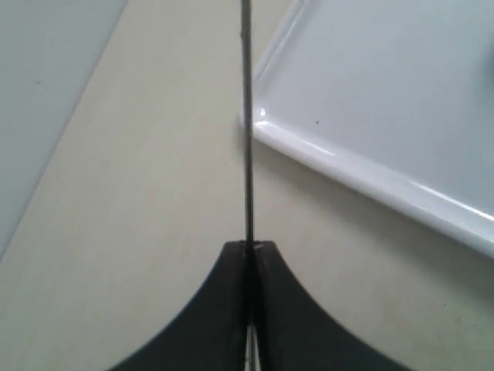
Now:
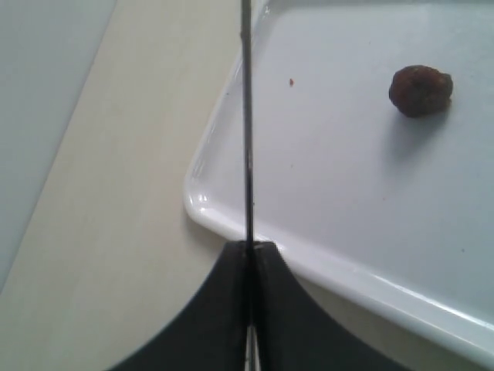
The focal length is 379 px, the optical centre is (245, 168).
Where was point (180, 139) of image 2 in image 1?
[238, 51]
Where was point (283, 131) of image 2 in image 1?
[362, 45]
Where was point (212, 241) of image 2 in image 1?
[269, 156]
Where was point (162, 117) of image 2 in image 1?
[219, 26]
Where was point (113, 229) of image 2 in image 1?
[158, 139]
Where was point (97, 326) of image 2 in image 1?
[137, 231]
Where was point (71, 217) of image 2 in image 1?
[113, 125]
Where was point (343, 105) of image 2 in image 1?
[438, 19]
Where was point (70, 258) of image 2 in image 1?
[110, 165]
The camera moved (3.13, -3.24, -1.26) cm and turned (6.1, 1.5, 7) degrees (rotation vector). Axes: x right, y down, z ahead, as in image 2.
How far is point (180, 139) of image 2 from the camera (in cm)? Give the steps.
Same point in image 1: (238, 51)
Lens distortion: small
Without the rotation = (238, 51) rotated by (-6.1, -1.5, -7) degrees = (217, 96)
Disparity in y = 96 - 139 = -43 px
Pixels from centre = 96 - 168 = -72 px
Depth = (focal length · move down - pixels from centre · move ahead) / disparity = (379 · (-3.24) - (-72) · (-1.26)) / (-43) = (-1227.96 - 90.72) / (-43) = -1318.68 / (-43) = 30.7 cm
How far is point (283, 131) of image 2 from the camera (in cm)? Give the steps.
Same point in image 1: (362, 45)
Lens distortion: small
Without the rotation = (362, 45) rotated by (-6.1, -1.5, -7) degrees = (335, 77)
Disparity in y = 77 - 131 = -54 px
Pixels from centre = 77 - 168 = -91 px
Depth = (focal length · move down - pixels from centre · move ahead) / disparity = (379 · (-3.24) - (-91) · (-1.26)) / (-54) = (-1227.96 - 114.66) / (-54) = -1342.62 / (-54) = 24.9 cm
